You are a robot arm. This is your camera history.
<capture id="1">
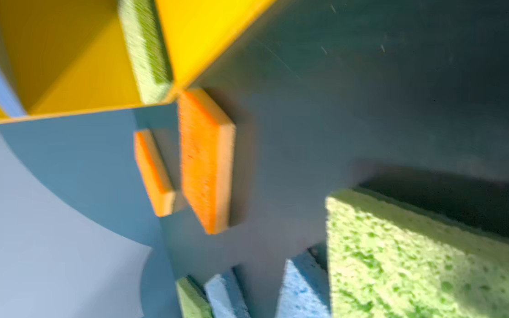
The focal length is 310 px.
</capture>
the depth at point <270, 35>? From the viewpoint of this photo, point <270, 35> is 19.2 centimetres away.
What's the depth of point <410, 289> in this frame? The picture puts point <410, 289> at a depth of 11.1 centimetres.
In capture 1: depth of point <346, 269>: The z-distance from the camera to point <346, 269> is 14.3 centimetres.
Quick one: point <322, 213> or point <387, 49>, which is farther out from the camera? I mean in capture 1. Between point <387, 49> and point <322, 213>, the greater distance from the camera belongs to point <322, 213>.
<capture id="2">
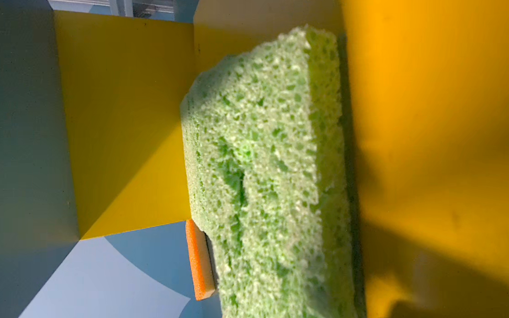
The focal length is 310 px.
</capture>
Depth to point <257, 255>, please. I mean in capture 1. The depth of point <257, 255> is 27.5 centimetres.
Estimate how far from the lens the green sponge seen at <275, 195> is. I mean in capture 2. By my estimate, the green sponge seen at <275, 195> is 11.0 centimetres from the camera.
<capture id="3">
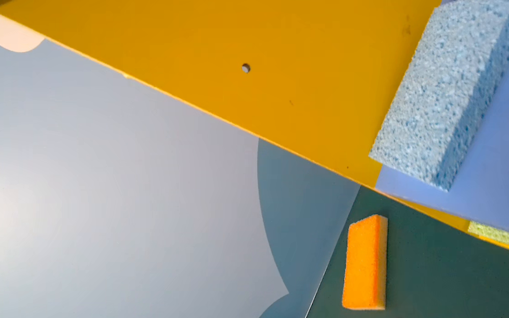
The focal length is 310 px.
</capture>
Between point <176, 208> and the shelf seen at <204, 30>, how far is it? In the real scene, the shelf seen at <204, 30> and point <176, 208> are separated by 38.4 centimetres, point to point.
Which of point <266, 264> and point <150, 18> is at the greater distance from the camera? Of point <266, 264> and point <150, 18>, the more remote from the camera is point <266, 264>.
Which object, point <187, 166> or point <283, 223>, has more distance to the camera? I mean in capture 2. Looking at point <187, 166> and point <283, 223>, the one further back is point <187, 166>.
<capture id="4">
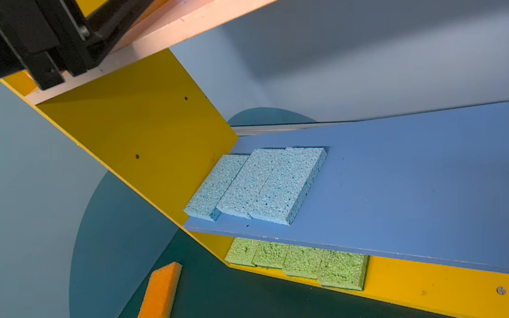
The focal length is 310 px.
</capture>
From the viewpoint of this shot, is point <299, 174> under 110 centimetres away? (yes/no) Yes
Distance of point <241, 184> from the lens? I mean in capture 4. Point <241, 184> sits 51.2 centimetres from the camera.
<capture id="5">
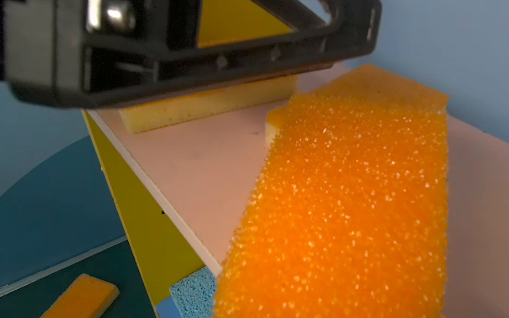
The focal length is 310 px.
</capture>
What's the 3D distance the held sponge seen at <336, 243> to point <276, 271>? distance from the held sponge seen at <336, 243> to point <276, 271> is roughly 2.0 centimetres
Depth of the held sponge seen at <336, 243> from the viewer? The distance between the lens and the held sponge seen at <336, 243> is 9.1 centimetres.
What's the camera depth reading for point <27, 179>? By my estimate, point <27, 179> is 58.7 centimetres from the camera.
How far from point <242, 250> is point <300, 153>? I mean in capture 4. A string stretched from point <300, 153> to point <242, 250> would measure 23.1 centimetres.
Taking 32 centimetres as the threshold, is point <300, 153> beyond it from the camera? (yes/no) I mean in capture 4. Yes
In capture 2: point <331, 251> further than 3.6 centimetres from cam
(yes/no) Yes
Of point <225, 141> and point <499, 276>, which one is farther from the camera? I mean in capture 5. Ranking point <499, 276> and point <225, 141> by depth, the farther comes out as point <225, 141>.
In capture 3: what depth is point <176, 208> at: The depth of point <176, 208> is 54.8 centimetres.
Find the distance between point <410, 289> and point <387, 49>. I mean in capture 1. Going straight from point <410, 289> to point <387, 49> covers 9.2 centimetres.
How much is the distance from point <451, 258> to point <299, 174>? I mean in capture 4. The actual distance between point <451, 258> and point <299, 174> is close to 23.0 centimetres.
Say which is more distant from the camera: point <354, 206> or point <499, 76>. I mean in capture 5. Of point <354, 206> and point <499, 76>, the more remote from the camera is point <499, 76>.
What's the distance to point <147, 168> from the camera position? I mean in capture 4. In camera coordinates, point <147, 168> has a depth of 51.9 centimetres.
